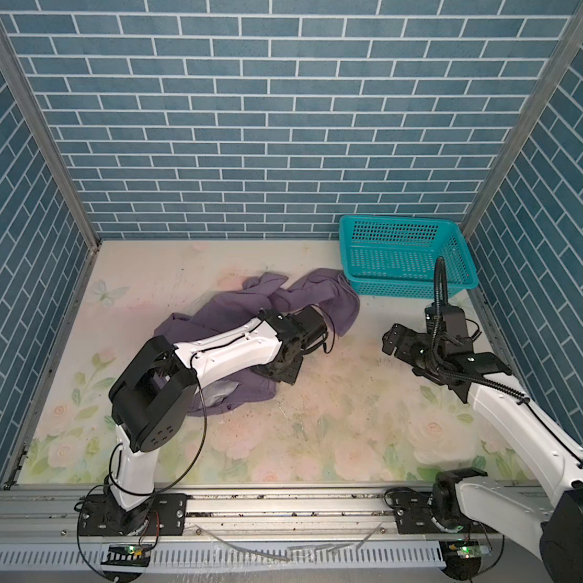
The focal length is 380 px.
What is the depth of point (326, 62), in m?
0.849
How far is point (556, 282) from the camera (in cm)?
87.0
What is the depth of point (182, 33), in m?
0.809
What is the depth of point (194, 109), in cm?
93.7
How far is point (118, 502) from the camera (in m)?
0.626
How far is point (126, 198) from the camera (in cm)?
114.1
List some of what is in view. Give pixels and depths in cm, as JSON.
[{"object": "white slotted cable duct", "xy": [404, 555], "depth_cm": 71.5}]
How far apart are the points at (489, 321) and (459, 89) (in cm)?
63.2
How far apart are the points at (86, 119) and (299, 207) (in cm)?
61.6
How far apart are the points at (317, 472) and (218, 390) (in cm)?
27.7
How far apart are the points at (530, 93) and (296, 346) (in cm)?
83.4
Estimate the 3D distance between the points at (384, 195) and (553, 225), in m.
0.419
